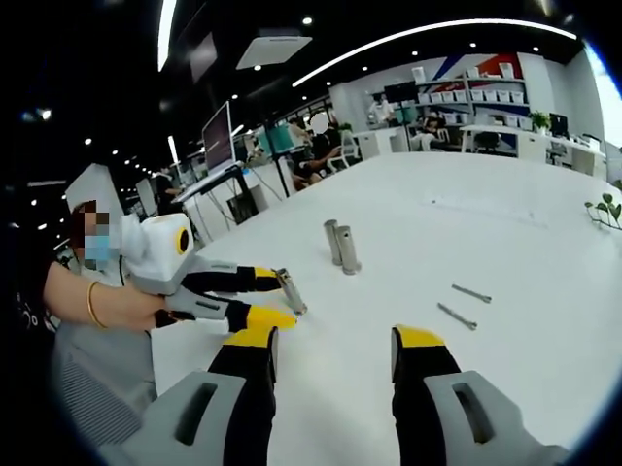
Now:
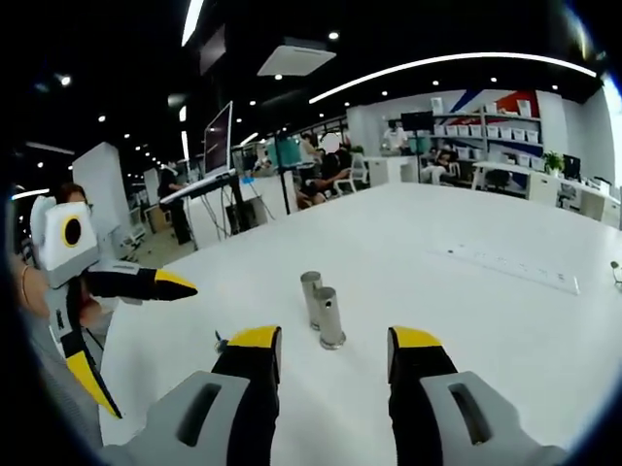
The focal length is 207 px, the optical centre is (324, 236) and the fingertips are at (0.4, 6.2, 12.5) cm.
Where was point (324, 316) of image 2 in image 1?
[343, 246]
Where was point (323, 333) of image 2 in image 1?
[343, 263]
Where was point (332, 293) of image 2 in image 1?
[348, 228]
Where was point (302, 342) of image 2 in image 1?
[326, 276]
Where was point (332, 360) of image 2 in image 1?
[353, 282]
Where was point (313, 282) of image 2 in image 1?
[332, 226]
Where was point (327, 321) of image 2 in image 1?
[345, 252]
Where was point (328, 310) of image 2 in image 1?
[345, 241]
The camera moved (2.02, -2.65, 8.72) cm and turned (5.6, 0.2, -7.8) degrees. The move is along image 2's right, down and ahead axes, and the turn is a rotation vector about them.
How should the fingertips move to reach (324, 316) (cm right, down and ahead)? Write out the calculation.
Same point in image 1: (343, 246)
Lens distortion: too large to triangulate
Depth: about 16.3 cm
Right of the camera: about 0.0 cm
Down from the camera: about 6.6 cm
Offset = (right, down, depth) - fingertips = (0.0, 6.6, 16.3) - (0.4, 6.2, 12.5) = (-0.4, 0.4, 3.8) cm
Would the fingertips close on that exact spot? no
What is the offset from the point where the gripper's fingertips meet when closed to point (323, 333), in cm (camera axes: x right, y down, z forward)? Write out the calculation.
Same point in image 1: (343, 263)
Lens distortion: too large to triangulate
Depth: about 17.5 cm
Right of the camera: about -0.1 cm
Down from the camera: about 8.9 cm
Offset = (right, down, depth) - fingertips = (-0.1, 8.9, 17.5) - (0.4, 6.2, 12.5) = (-0.5, 2.7, 5.0) cm
Would the fingertips close on that exact spot? no
